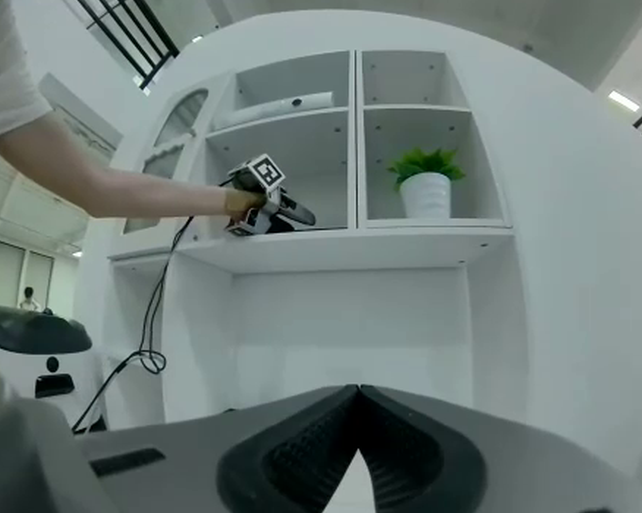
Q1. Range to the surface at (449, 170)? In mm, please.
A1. ~377 millimetres

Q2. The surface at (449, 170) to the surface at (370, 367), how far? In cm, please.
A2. ~49.0 centimetres

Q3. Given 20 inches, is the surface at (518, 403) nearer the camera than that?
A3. Yes

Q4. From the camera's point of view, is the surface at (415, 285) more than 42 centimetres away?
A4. Yes

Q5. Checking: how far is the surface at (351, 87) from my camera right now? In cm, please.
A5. ~48.8 centimetres

